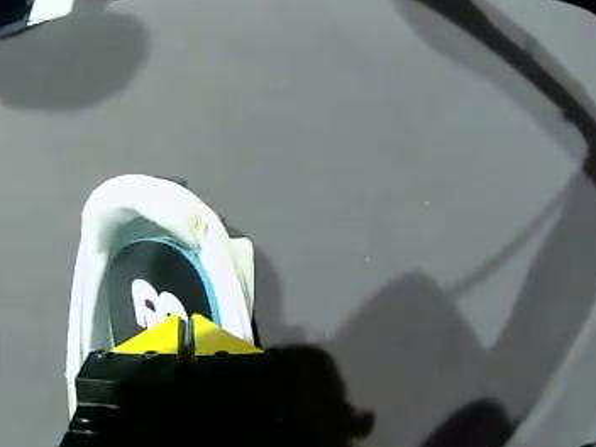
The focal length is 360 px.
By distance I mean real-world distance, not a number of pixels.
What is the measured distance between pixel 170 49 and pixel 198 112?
7.8 centimetres

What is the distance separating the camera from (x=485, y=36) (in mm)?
344

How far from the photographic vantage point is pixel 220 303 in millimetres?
145

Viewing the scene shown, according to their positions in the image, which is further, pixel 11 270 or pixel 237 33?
pixel 237 33

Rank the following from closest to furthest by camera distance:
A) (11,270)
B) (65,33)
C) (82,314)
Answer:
(82,314) → (11,270) → (65,33)

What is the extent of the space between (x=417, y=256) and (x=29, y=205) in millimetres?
300

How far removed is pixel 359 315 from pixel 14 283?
0.829 ft

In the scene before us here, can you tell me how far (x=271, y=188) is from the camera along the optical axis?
0.255 metres

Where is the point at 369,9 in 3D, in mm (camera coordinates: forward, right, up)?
(326, 89, 218)

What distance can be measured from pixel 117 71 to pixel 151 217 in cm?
21.7

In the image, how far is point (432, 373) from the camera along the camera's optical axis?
232 millimetres

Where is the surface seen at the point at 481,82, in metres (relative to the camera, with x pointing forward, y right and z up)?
(0.317, 0.200, 0.134)

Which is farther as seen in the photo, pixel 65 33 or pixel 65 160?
pixel 65 33

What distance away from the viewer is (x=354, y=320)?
0.236 m

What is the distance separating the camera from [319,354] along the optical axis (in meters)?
0.227

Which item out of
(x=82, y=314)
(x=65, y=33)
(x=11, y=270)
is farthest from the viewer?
(x=65, y=33)

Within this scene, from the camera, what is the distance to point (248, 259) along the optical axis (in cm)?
23.2

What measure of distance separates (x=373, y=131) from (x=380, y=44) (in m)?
0.103

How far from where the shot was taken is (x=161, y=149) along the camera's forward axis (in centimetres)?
25.3

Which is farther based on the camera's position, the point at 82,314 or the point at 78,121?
the point at 78,121

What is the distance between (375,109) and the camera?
287 mm

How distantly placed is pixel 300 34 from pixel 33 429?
0.402m

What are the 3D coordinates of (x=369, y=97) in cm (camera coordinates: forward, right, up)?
(29.0, 6.5, 10.4)
